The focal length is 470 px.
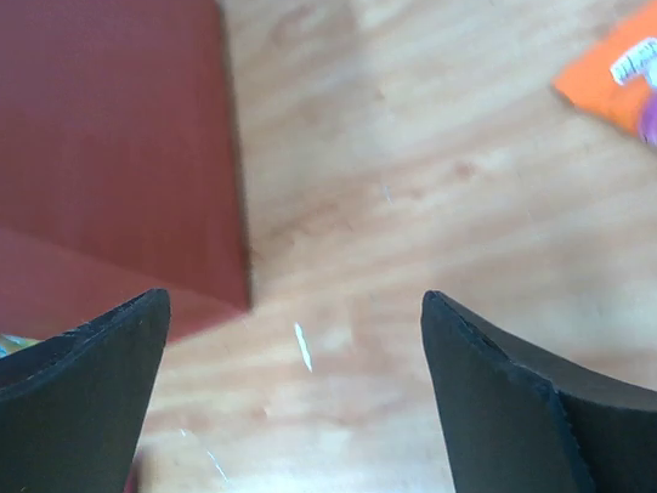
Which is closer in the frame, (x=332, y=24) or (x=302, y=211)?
(x=302, y=211)

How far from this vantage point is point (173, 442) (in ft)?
1.001

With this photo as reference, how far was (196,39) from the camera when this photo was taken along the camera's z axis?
354mm

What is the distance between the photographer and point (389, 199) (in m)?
0.279

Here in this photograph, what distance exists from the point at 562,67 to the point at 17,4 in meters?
0.272

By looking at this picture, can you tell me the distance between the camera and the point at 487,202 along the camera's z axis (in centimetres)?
24.8

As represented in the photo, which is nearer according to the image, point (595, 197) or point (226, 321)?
point (595, 197)

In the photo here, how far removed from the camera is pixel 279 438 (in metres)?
0.267

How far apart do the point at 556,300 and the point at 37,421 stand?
207 millimetres

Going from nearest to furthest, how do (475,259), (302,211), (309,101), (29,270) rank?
(29,270)
(475,259)
(302,211)
(309,101)

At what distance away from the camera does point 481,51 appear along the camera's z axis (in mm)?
278

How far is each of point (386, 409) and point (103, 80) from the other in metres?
0.230

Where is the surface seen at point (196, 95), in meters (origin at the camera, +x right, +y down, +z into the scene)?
(-0.093, -0.107, 0.328)

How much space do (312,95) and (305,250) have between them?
118mm

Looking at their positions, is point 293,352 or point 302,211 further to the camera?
point 302,211

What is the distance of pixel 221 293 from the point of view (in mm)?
291

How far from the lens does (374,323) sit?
0.259 metres

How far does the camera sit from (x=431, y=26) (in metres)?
0.303

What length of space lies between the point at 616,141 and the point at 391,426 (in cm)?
17.5

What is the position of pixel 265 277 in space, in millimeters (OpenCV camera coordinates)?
(-41, 20, 309)

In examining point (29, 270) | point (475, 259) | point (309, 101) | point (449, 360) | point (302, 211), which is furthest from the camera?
point (309, 101)

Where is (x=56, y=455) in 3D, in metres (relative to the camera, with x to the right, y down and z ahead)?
(-0.049, 0.038, 0.084)

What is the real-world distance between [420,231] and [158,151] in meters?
0.159
